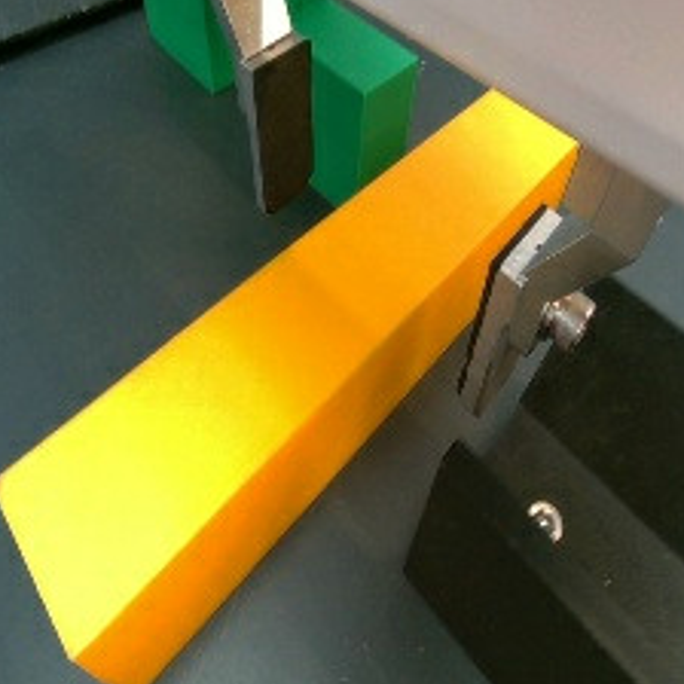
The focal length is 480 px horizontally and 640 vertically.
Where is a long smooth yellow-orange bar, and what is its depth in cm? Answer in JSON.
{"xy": [132, 523], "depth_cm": 9.9}
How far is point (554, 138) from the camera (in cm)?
17.6
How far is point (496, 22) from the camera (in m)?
0.05
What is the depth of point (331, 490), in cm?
14.6
